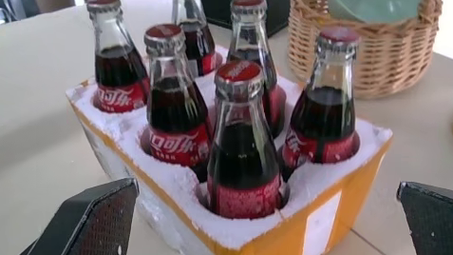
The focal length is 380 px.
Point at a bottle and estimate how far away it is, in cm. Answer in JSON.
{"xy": [244, 180], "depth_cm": 23.0}
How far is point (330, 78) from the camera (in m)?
0.244
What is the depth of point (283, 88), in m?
0.344
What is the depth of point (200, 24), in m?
0.362
